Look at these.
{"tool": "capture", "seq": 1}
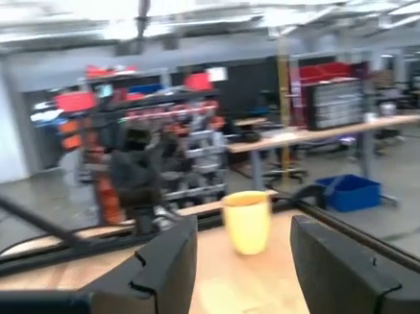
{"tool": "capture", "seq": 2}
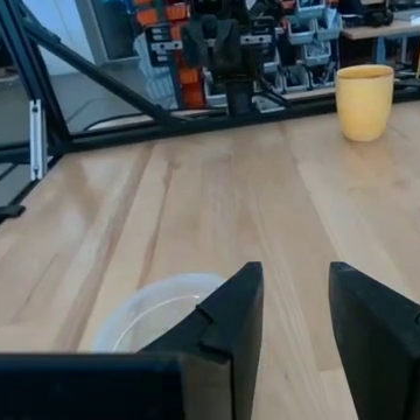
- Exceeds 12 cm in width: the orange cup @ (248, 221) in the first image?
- No
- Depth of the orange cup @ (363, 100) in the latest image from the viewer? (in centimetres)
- 55.9 cm
